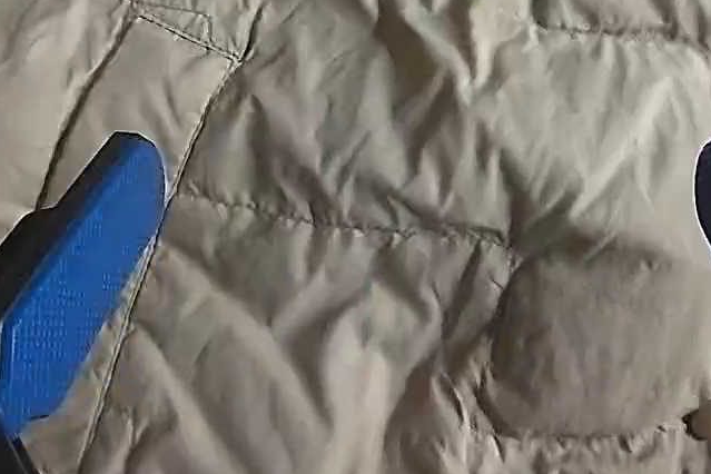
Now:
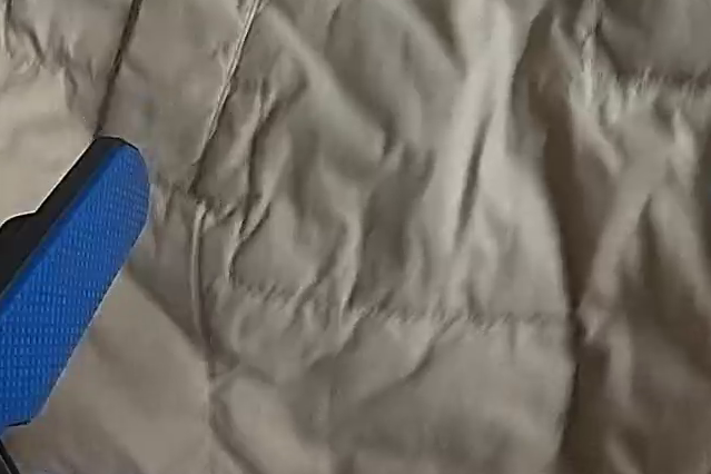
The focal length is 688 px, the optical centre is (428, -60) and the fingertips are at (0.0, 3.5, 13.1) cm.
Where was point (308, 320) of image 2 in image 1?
out of view
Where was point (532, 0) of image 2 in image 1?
[413, 350]
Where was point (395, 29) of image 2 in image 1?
[263, 379]
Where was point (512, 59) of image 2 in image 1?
[385, 412]
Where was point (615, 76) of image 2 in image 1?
[494, 435]
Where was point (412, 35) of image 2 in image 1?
[280, 386]
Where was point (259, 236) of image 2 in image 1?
out of view
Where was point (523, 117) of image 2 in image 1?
[394, 466]
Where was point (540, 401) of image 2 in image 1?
out of view
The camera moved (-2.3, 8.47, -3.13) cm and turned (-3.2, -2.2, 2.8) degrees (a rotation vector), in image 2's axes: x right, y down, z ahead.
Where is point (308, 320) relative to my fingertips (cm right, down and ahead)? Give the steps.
In image 1: out of view, so can't triangulate
Estimated depth ≈ 15.7 cm
Right of the camera ≈ -3.1 cm
Down from the camera ≈ 9.9 cm
From the fingertips = (right, down, depth) − fingertips = (-3.1, 9.9, 15.7) − (0.0, 3.5, 13.1) = (-3.1, 6.4, 2.6) cm
Would closing now pinch that exact spot? no
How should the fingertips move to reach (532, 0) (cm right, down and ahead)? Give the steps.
In image 1: (413, 350)
Lens distortion: too large to triangulate
Estimated depth ≈ 19.5 cm
Right of the camera = (x − centre x) × depth ÷ focal length = (532 − 428) × 19.5 ÷ 688 = 2.9 cm
Down from the camera = (y − centre y) × depth ÷ focal length = (0 − (-60)) × 19.5 ÷ 688 = 1.7 cm
From the fingertips = (right, down, depth) − fingertips = (2.9, 1.7, 19.5) − (0.0, 3.5, 13.1) = (2.9, -1.8, 6.4) cm
Would closing now pinch that exact spot? no
